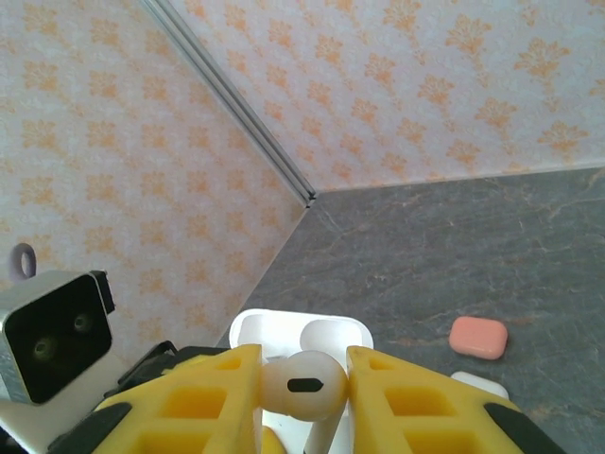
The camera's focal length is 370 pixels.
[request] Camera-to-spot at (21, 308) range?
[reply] I'd estimate 13 cm.
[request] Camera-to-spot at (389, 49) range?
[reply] I'd estimate 56 cm.
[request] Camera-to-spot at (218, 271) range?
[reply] I'd estimate 82 cm.
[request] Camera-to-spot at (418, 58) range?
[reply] I'd estimate 54 cm.
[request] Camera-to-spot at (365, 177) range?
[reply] I'd estimate 81 cm.
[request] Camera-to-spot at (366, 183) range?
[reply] I'd estimate 83 cm.
